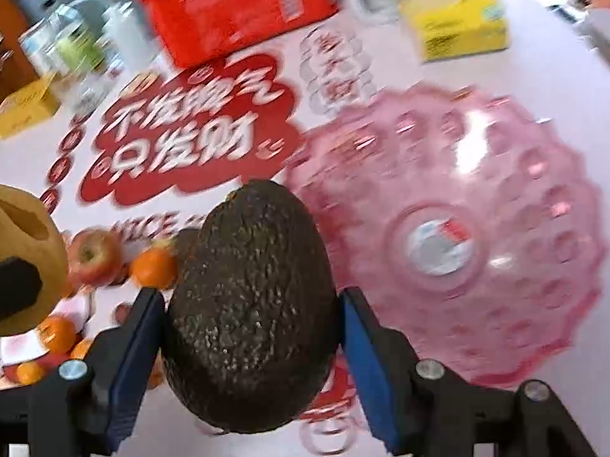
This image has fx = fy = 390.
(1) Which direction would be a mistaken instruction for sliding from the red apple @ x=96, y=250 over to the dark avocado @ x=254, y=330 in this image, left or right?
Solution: left
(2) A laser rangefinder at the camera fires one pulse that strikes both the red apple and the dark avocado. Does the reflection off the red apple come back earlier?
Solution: no
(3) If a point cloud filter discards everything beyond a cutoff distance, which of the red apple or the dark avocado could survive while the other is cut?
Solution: the dark avocado
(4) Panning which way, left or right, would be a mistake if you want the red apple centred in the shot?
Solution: right
